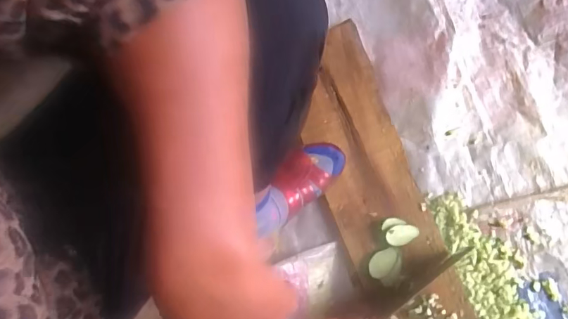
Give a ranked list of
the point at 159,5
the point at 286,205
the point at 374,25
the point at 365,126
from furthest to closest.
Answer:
1. the point at 374,25
2. the point at 365,126
3. the point at 286,205
4. the point at 159,5

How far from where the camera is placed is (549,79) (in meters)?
0.724

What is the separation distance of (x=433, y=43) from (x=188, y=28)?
2.072 ft

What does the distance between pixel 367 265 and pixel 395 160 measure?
17.8 centimetres

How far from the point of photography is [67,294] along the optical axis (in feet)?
1.135

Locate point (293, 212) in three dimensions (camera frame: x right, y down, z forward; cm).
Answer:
(1.8, 8.4, 67.1)

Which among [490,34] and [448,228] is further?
[490,34]

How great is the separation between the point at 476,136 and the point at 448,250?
0.206 m

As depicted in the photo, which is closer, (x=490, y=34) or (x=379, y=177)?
(x=379, y=177)

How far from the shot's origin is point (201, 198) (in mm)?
233

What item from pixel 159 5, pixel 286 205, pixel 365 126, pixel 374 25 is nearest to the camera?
pixel 159 5

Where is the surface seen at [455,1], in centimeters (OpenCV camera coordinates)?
(32.3, -29.3, 78.0)

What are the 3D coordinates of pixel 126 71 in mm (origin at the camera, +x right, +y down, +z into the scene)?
(-79, -45, 236)

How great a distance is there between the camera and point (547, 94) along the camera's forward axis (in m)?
0.716

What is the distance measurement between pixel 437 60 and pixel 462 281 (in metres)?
0.380

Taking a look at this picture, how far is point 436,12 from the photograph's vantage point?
2.500ft

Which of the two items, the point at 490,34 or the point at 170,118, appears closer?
the point at 170,118

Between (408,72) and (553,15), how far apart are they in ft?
0.950

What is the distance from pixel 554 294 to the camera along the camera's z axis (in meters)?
0.619

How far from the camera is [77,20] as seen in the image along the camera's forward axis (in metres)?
0.245

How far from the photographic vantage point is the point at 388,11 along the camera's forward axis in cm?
79.5

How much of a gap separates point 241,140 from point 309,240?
474 millimetres

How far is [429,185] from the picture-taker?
69.2 centimetres
